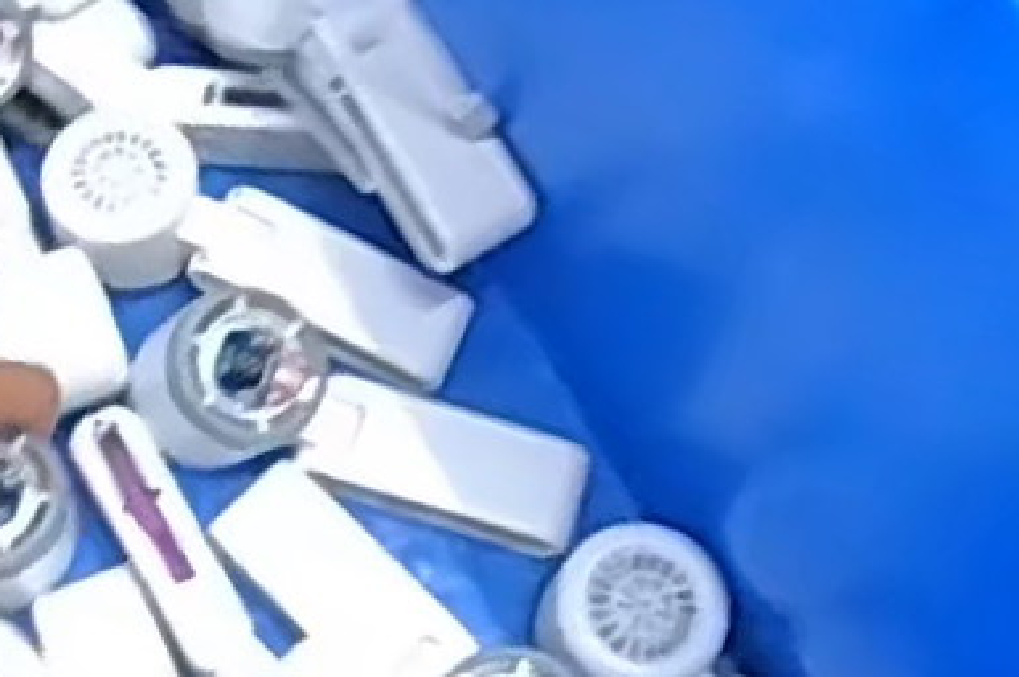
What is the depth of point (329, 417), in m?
0.614
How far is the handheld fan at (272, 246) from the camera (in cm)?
65.7
